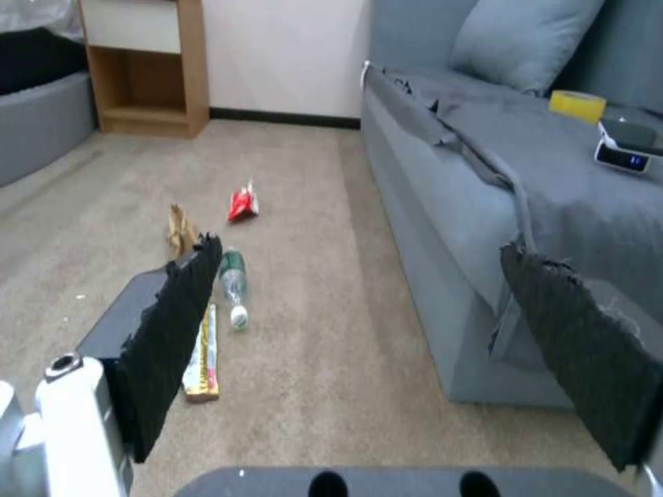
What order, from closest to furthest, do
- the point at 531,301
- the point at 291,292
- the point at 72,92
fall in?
the point at 531,301 < the point at 291,292 < the point at 72,92

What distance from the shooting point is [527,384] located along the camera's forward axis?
56.9cm

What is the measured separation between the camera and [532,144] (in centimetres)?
57.9

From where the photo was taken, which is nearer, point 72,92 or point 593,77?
point 593,77

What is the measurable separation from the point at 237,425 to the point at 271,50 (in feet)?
5.083

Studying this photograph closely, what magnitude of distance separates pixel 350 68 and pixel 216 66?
0.693 metres

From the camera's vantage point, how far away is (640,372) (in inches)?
2.77

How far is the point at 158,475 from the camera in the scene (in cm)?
46.4

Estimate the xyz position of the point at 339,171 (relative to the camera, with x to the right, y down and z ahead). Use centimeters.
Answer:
(3.4, -23.8, 139.0)

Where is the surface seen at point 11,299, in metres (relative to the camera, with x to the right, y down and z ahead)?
(-0.655, 0.079, 0.685)

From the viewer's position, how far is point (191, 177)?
1.217 meters

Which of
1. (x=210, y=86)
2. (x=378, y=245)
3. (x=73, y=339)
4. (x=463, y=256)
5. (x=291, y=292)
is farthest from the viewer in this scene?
(x=210, y=86)

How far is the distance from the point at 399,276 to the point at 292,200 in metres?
0.459

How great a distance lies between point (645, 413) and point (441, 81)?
1127 mm

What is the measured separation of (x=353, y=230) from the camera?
103.4 cm

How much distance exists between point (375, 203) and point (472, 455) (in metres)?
0.758

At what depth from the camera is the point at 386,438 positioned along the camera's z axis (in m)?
0.537

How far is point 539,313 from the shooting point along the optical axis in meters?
0.102

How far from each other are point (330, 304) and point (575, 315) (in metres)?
0.692

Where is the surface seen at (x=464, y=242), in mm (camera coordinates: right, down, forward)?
(194, -7, 491)

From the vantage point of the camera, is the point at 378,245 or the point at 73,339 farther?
the point at 378,245

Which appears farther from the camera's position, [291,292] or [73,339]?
[291,292]

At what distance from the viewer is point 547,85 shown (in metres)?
1.037
